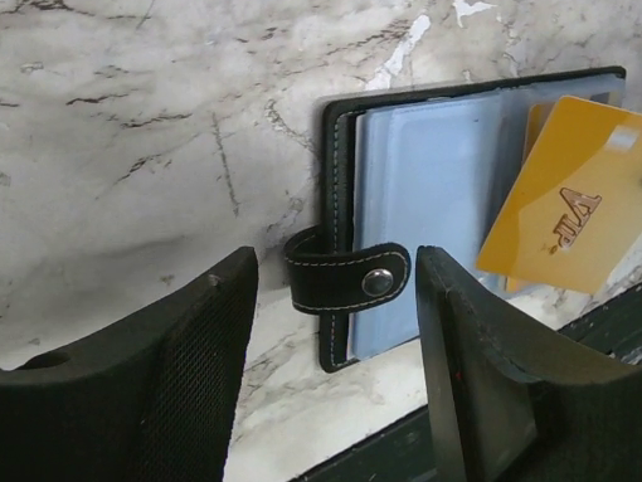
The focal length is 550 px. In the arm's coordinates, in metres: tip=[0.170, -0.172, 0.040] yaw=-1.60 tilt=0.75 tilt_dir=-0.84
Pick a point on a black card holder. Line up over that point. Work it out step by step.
Black card holder: at (344, 280)
Going straight down, the gripper lands at: (281, 216)
Gap right in the image ~ 0.008 m
Gap up in the image ~ -0.014 m
Image right, in the arm's axes = (cos(yaw), sin(yaw)) = (cos(-1.60), sin(-1.60)) = (-0.029, -1.000)
Image up, in the arm's axes = (-sin(yaw), cos(yaw)) = (1.000, -0.029)
Move = gap right * image right + gap up * image up = 0.008 * (-0.029, -1.000) + (-0.014) * (1.000, -0.029) = (-0.014, -0.008) m
New position = tip + move = (0.170, -0.172) + (-0.014, -0.008) = (0.156, -0.180) m
Distance to move = sqrt((-0.014)**2 + (-0.008)**2) = 0.016 m
Lined up to begin with (within 0.02 m)? 0.016 < 0.02, so yes
